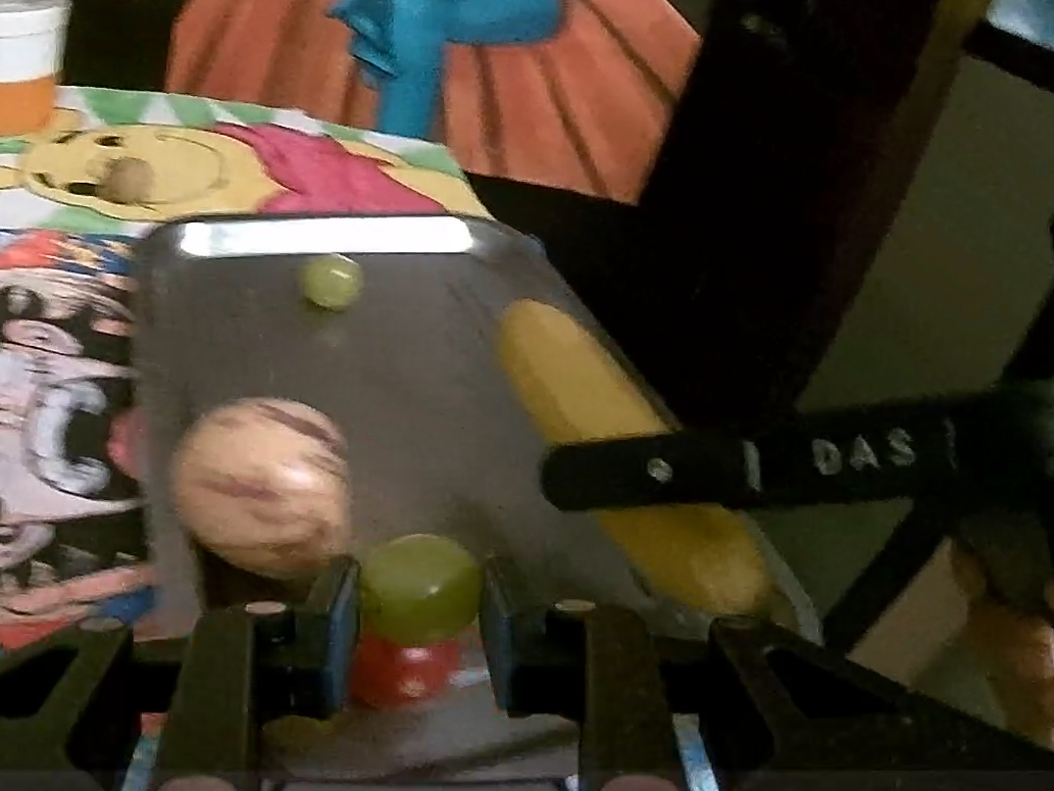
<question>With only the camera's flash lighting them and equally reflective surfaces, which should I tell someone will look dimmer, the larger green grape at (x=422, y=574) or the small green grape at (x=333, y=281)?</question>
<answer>the small green grape</answer>
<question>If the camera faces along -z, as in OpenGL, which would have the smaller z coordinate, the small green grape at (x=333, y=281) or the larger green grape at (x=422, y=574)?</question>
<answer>the small green grape</answer>
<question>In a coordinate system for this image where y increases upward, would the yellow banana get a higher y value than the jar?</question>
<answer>no</answer>
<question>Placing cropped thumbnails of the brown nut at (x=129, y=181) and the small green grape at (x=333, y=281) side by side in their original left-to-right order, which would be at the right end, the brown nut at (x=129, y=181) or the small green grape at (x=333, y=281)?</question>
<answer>the small green grape</answer>
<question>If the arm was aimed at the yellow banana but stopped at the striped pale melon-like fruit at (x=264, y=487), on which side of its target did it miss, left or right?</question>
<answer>left</answer>
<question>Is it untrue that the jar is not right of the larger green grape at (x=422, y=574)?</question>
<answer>no</answer>
